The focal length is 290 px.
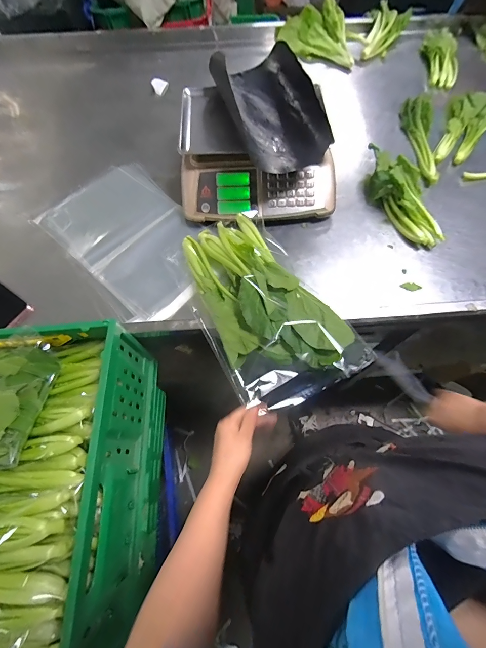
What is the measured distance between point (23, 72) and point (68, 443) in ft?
4.266

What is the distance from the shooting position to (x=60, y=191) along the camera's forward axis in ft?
2.521

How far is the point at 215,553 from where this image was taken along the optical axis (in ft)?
0.995

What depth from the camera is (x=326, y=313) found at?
1.678 ft

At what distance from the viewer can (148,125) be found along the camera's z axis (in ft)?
2.866

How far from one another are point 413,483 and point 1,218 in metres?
0.975

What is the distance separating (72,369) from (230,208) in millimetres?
455

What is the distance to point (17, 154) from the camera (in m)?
0.815

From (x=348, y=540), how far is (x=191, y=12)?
2.222 metres

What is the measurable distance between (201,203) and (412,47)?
0.991 metres

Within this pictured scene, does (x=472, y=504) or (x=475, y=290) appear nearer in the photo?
(x=472, y=504)

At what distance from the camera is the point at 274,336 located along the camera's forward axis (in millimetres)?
475

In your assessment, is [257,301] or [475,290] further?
[475,290]

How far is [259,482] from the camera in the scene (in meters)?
1.089

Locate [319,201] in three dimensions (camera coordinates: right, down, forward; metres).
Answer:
(0.172, -0.275, 0.660)

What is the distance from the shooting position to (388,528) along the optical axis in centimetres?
16.8

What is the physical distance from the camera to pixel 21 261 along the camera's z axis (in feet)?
2.281

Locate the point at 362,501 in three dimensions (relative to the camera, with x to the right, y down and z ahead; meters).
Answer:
(0.085, 0.126, 0.209)

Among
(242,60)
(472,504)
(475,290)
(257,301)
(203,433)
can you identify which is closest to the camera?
(472,504)

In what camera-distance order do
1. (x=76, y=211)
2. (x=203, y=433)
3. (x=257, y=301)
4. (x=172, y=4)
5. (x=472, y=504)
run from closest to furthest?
1. (x=472, y=504)
2. (x=257, y=301)
3. (x=76, y=211)
4. (x=203, y=433)
5. (x=172, y=4)

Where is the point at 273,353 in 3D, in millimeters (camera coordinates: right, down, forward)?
(50, 49, 490)

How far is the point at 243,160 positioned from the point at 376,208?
0.331 m
